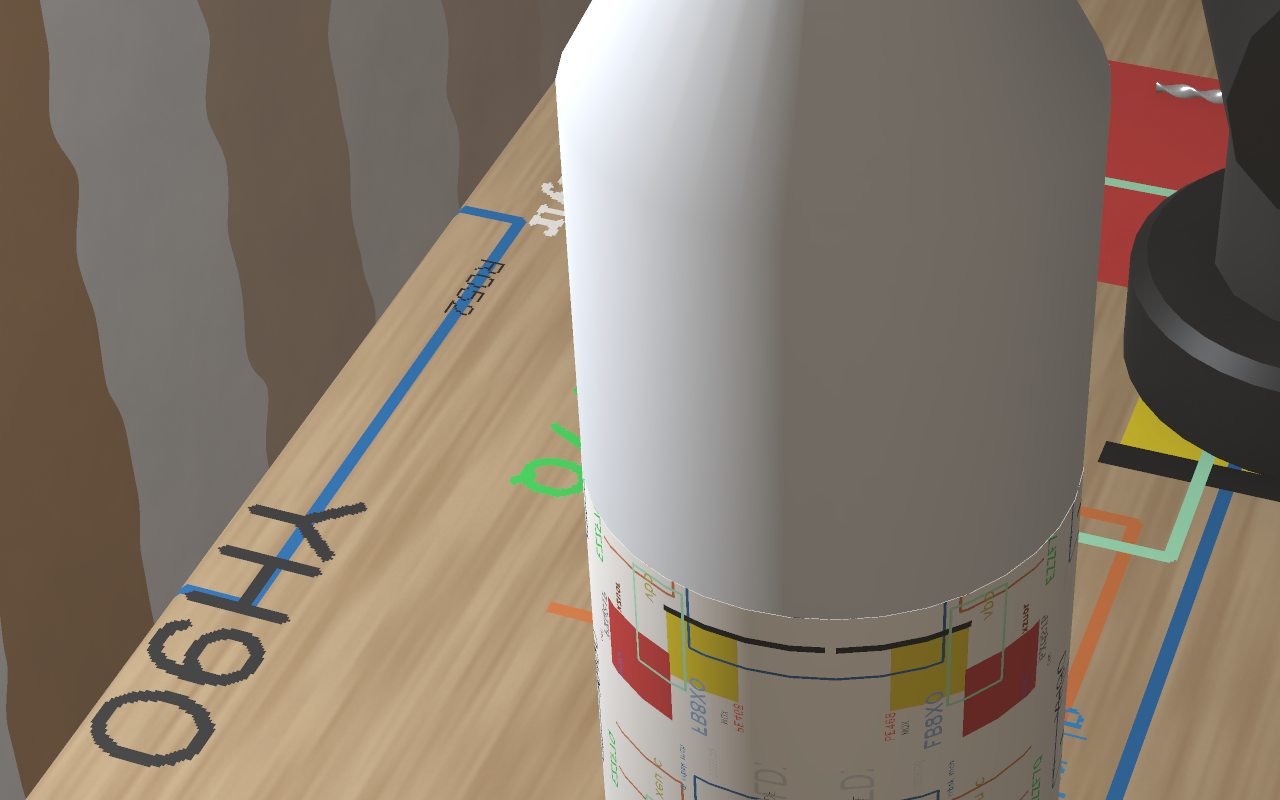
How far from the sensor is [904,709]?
1.621 ft

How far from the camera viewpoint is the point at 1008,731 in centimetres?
51.2

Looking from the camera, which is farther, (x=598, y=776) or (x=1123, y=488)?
(x=1123, y=488)

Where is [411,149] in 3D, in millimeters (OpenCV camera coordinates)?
(-119, -130, 1512)

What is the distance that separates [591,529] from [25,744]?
0.802 meters

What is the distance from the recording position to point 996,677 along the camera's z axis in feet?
1.640

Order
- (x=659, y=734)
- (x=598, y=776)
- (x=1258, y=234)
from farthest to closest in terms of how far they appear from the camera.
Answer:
(x=1258, y=234)
(x=598, y=776)
(x=659, y=734)

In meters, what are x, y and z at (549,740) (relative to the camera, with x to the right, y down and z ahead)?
(-0.021, 0.079, 0.673)

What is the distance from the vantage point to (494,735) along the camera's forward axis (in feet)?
2.215

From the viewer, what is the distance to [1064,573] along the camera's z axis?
50.6 centimetres

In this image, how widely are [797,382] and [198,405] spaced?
3.040 feet

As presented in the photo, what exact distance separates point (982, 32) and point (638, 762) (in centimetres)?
16.3

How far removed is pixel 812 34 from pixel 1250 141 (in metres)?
0.271

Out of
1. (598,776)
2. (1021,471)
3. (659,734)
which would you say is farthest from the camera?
(598,776)

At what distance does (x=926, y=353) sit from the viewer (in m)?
0.445

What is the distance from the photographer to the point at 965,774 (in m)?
0.511

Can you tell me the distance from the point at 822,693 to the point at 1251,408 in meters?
0.261

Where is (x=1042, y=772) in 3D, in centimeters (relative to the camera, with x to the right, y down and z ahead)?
(7.3, 6.8, 53.3)

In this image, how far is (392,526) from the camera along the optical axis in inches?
28.81

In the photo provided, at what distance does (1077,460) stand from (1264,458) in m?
0.246

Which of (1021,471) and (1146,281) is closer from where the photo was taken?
(1021,471)

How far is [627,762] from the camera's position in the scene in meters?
0.533
